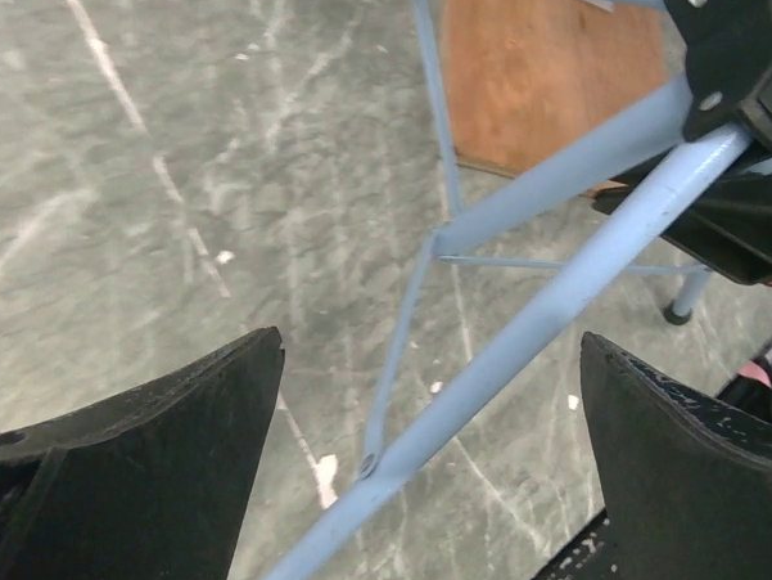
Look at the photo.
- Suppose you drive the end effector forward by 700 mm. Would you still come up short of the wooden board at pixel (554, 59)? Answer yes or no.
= no
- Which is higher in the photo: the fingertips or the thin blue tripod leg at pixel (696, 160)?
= the thin blue tripod leg at pixel (696, 160)
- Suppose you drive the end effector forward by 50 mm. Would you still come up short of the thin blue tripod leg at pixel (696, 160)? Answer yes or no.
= no
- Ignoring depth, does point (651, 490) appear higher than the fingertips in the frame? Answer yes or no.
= no
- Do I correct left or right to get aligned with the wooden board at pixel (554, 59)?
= right
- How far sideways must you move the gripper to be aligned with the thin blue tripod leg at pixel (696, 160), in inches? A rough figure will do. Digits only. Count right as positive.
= 3
